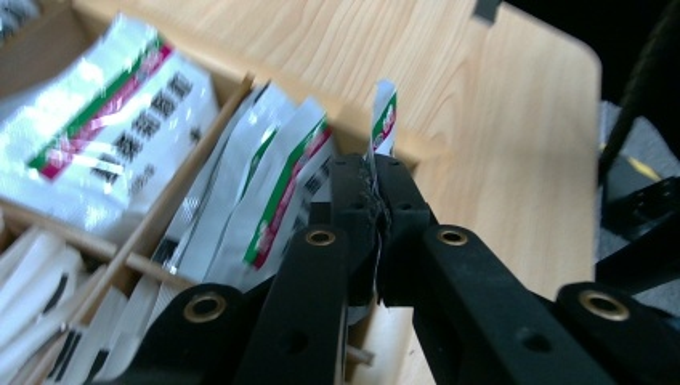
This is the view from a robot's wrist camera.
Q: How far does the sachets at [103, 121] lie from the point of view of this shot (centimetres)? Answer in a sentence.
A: The sachets at [103, 121] appears at a camera distance of 10.6 centimeters.
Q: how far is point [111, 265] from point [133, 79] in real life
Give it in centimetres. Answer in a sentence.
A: As the crow flies, point [133, 79] to point [111, 265] is 6.1 centimeters.
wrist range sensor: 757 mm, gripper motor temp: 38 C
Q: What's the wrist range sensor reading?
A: The wrist range sensor reads 757 mm.
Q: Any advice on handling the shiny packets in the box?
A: Grip them gently by an edge and lift slowly, since the thin packaging could crumple or tear.
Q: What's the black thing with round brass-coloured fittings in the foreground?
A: It's the gripper, with its two jaws closed together.
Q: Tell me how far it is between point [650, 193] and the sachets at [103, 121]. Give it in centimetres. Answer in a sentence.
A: The distance separating point [650, 193] and the sachets at [103, 121] is roughly 151.8 centimeters.
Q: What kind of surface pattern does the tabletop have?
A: It has a light wood grain pattern.
